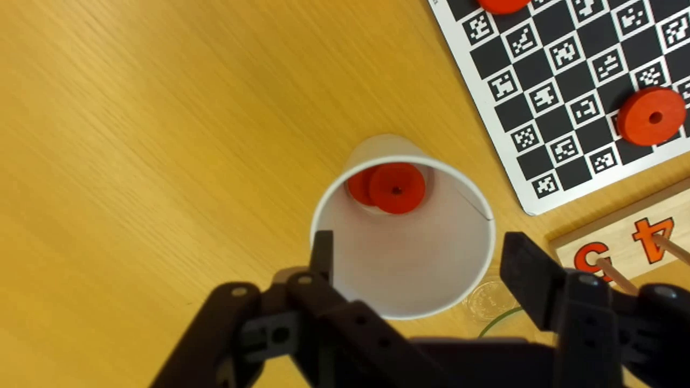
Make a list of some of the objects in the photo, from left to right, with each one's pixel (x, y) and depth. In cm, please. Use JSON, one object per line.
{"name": "red wooden disc", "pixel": [358, 185], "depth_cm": 25.9}
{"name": "red wooden disc", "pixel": [397, 188], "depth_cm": 25.6}
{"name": "white paper cup", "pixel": [423, 262], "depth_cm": 23.1}
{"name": "black white checkerboard", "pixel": [548, 81], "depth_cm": 25.4}
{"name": "wooden number peg board", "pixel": [623, 237], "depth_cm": 29.2}
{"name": "red wooden disc", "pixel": [651, 116], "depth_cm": 25.4}

